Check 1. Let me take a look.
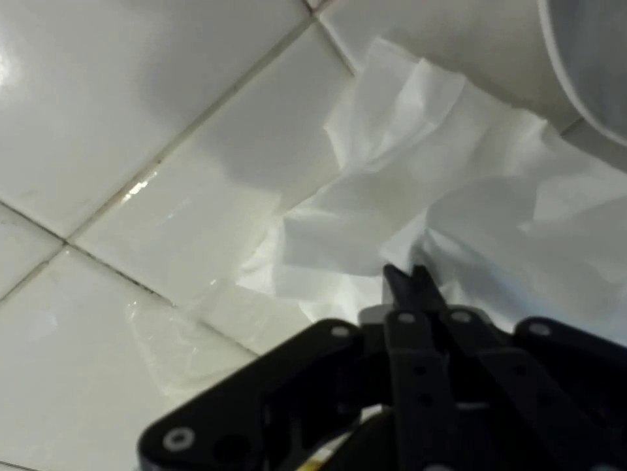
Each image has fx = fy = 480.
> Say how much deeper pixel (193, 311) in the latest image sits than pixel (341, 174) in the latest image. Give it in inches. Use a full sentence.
The difference in camera distance, pixel (193, 311) in the latest image minus pixel (341, 174) in the latest image, is 1.1 inches.
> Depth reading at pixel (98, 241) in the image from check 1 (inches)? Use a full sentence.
The photo places pixel (98, 241) in the image from check 1 at a depth of 6.7 inches.
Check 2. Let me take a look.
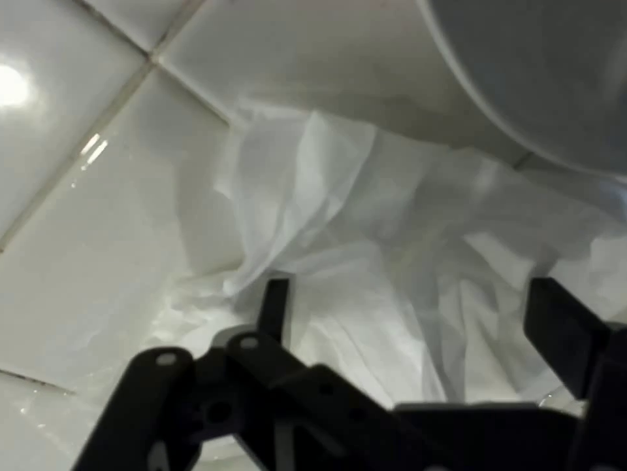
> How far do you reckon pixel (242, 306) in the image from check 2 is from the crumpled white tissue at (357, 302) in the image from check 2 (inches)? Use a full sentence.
The actual distance between pixel (242, 306) in the image from check 2 and the crumpled white tissue at (357, 302) in the image from check 2 is close to 1.5 inches.
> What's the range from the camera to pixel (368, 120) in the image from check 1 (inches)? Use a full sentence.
The distance between the lens and pixel (368, 120) in the image from check 1 is 6.8 inches.
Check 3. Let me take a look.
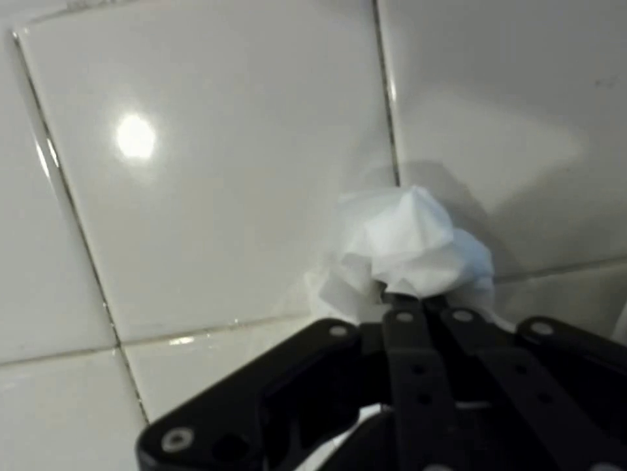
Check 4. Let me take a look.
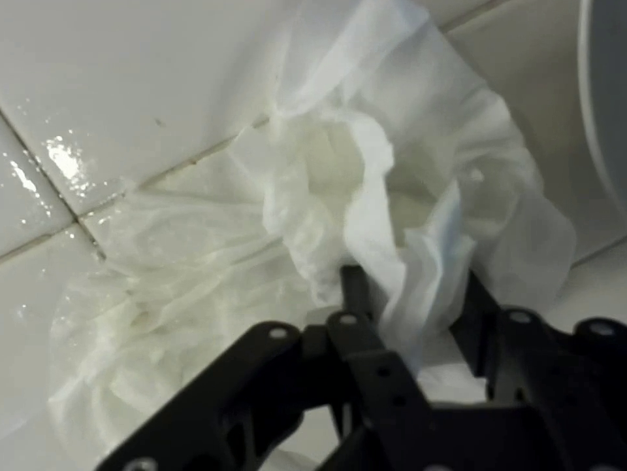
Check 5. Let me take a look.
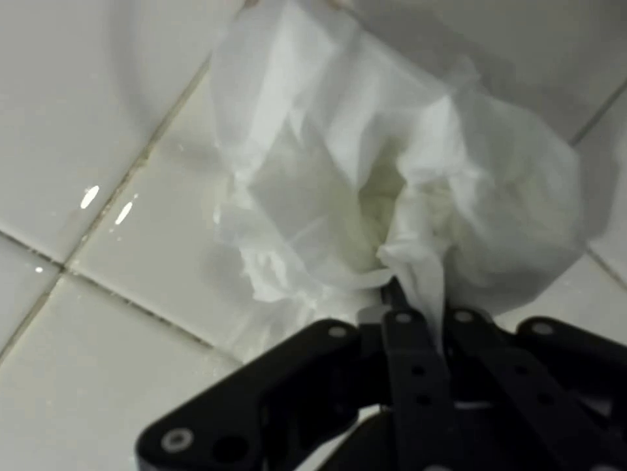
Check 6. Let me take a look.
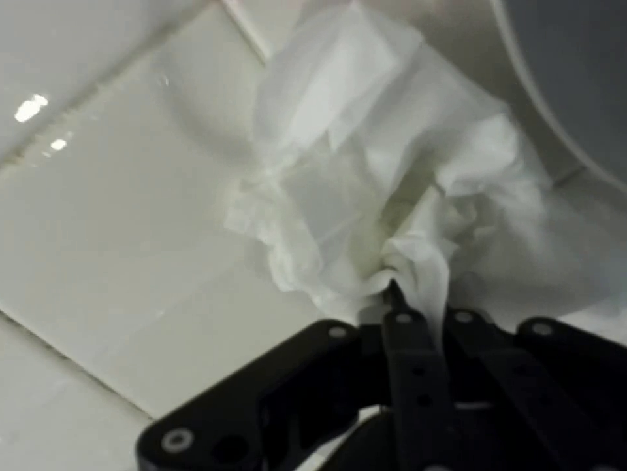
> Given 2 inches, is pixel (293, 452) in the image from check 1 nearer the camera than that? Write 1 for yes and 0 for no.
0
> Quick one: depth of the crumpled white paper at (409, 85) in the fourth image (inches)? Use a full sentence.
The photo places the crumpled white paper at (409, 85) in the fourth image at a depth of 5.6 inches.
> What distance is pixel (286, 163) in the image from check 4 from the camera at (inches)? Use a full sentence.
The distance between the lens and pixel (286, 163) in the image from check 4 is 6.2 inches.
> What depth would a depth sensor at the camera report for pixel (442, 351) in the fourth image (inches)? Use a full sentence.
The estimated depth of pixel (442, 351) in the fourth image from the camera is 6.0 inches.
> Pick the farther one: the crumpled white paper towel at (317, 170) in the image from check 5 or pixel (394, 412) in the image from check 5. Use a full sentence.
Given the crumpled white paper towel at (317, 170) in the image from check 5 and pixel (394, 412) in the image from check 5, the farther one from the lens is the crumpled white paper towel at (317, 170) in the image from check 5.
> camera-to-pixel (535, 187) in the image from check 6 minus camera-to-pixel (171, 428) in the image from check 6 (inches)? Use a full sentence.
The extra depth of pixel (535, 187) in the image from check 6 over pixel (171, 428) in the image from check 6 is 2.2 inches.
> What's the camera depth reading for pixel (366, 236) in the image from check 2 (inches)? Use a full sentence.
The depth of pixel (366, 236) in the image from check 2 is 6.2 inches.
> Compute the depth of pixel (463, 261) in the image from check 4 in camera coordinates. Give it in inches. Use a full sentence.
Along the camera's viewing axis, pixel (463, 261) in the image from check 4 is 5.5 inches out.
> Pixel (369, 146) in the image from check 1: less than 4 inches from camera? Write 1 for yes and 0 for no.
0
